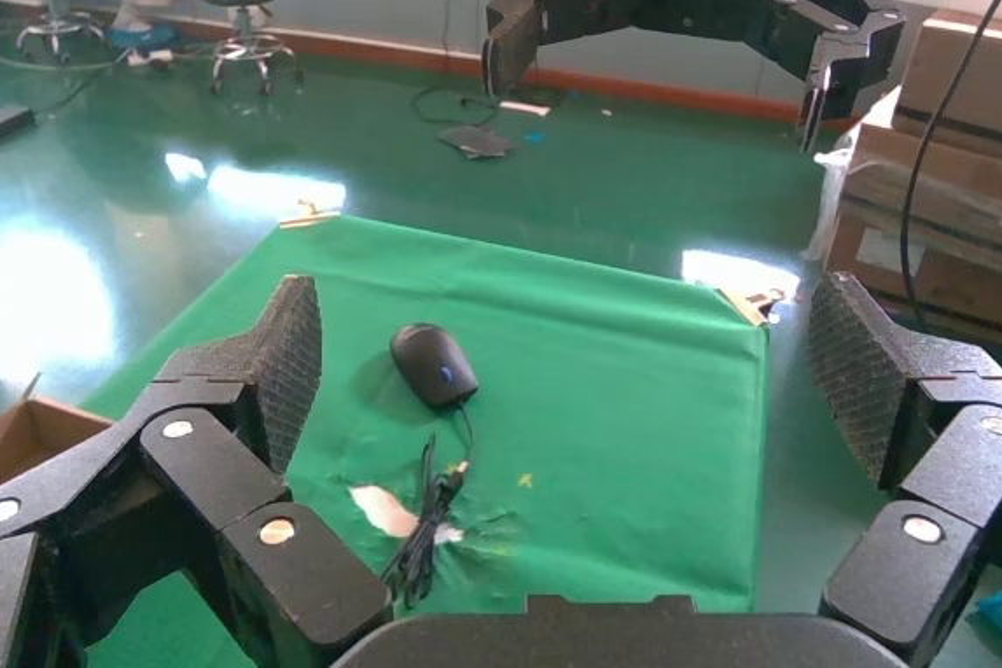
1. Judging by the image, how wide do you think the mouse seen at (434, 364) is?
6.1 cm
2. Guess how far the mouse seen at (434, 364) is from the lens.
69.6 cm
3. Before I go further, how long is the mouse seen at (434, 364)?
9.4 cm
